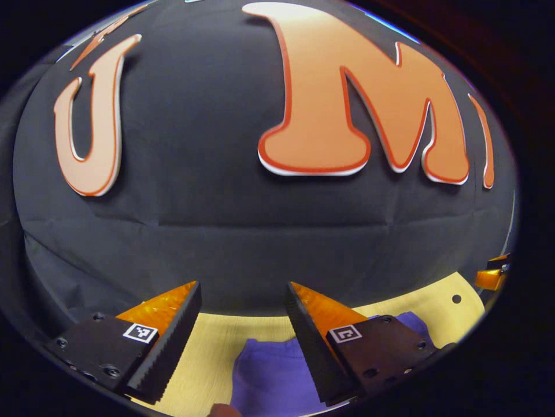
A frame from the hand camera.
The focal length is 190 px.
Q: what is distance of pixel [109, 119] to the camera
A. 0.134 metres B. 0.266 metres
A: A
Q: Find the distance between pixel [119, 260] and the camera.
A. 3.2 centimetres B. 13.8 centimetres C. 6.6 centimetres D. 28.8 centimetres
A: D
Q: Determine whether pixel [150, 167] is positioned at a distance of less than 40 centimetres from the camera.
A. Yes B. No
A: A
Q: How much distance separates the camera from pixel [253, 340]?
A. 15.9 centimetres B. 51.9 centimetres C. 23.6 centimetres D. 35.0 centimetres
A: D
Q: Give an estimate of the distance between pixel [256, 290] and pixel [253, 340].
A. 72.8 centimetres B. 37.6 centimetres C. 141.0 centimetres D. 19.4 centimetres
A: D
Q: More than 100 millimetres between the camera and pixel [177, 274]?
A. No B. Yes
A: B
